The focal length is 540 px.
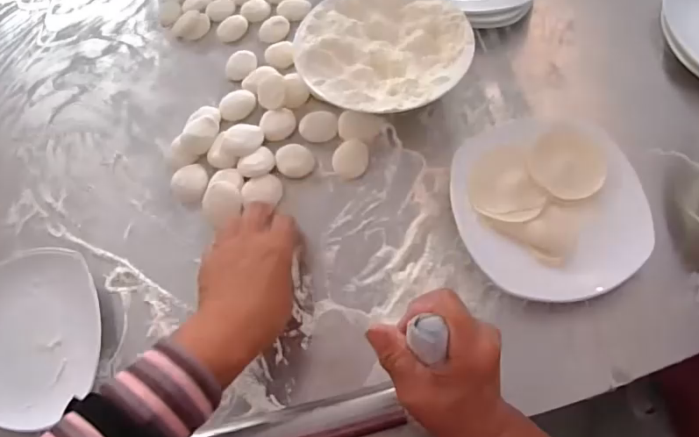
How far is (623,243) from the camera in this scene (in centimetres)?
43.9

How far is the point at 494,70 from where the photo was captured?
55.7cm

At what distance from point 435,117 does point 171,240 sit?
0.285 m

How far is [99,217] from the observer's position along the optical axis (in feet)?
1.702

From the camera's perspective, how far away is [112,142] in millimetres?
559

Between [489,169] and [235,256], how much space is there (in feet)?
0.779

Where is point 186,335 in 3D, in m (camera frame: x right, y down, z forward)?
(-0.110, 0.077, 0.342)

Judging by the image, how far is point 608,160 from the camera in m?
0.470

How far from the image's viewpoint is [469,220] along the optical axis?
0.456m

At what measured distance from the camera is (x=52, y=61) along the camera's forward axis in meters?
0.639

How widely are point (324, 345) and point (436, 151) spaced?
20.9cm

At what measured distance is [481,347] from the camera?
0.312m

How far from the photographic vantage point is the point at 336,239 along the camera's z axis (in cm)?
48.1

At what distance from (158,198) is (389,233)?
231 mm

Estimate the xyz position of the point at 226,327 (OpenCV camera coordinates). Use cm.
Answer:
(-8.1, 7.1, 34.4)

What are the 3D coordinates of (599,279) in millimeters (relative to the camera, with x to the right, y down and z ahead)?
(214, 53, 427)
